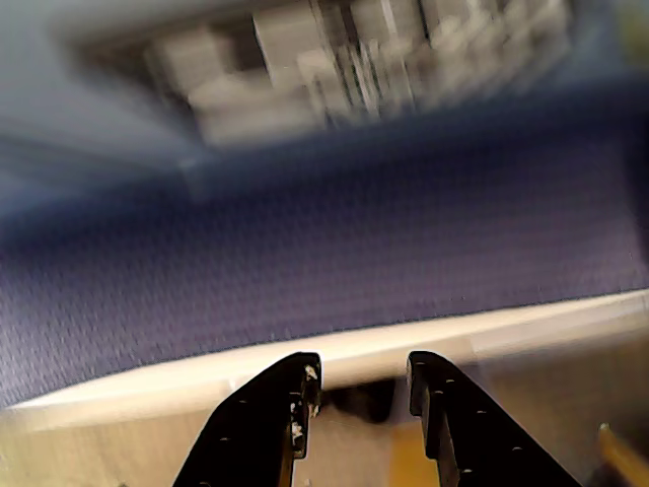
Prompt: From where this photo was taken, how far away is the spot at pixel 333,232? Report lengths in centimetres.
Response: 26.2cm

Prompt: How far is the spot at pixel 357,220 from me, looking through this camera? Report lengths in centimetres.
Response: 26.1cm

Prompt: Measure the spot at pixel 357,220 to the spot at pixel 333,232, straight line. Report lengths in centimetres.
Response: 1.1cm

